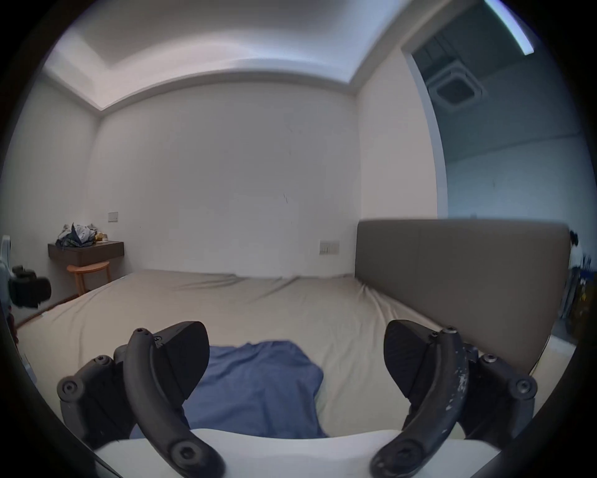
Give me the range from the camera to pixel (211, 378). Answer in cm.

About 36 centimetres.

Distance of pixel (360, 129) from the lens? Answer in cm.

About 143 centimetres.

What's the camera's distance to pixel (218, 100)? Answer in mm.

About 1212 millimetres.

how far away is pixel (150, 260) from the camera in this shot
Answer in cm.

About 123 centimetres.

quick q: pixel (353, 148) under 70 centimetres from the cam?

No.

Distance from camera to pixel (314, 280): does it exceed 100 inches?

No.

